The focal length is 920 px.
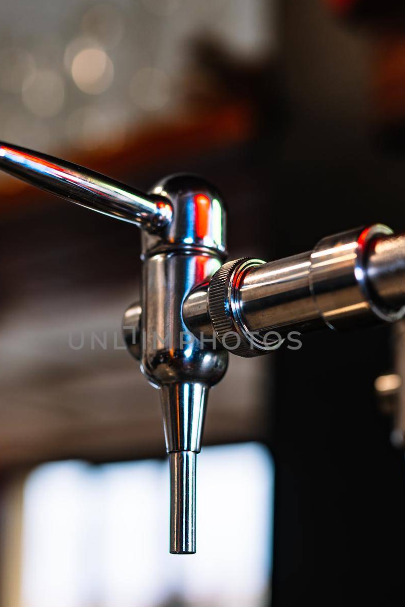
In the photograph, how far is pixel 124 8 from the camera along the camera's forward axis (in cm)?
141

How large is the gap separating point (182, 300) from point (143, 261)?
3 centimetres

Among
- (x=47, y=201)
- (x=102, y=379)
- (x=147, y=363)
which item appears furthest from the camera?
(x=102, y=379)

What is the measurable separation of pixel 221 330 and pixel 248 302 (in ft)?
0.06

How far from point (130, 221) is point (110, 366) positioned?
1.97 meters

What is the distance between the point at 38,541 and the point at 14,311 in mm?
3193

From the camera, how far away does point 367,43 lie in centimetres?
95

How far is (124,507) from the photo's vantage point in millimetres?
4571

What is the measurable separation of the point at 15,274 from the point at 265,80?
656 mm

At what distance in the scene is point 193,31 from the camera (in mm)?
1342

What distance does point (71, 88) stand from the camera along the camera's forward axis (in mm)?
1406

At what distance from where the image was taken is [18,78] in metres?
1.46

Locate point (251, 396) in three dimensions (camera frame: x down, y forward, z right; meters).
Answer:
(0.29, 2.90, 0.15)

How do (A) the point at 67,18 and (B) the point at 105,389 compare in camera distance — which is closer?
(A) the point at 67,18

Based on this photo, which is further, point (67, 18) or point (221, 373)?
point (67, 18)

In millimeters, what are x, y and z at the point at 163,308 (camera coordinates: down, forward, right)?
(2, 344, -14)

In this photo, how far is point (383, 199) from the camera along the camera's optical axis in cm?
88

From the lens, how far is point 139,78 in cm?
137

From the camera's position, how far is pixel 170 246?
349 millimetres

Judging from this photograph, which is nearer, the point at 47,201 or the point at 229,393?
the point at 47,201

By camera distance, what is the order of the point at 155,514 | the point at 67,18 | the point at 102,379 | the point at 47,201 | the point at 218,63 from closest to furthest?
the point at 218,63 < the point at 47,201 < the point at 67,18 < the point at 102,379 < the point at 155,514

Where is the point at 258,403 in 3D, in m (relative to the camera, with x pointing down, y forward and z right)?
(0.30, 2.75, 0.17)

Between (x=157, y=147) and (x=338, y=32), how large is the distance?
247 millimetres
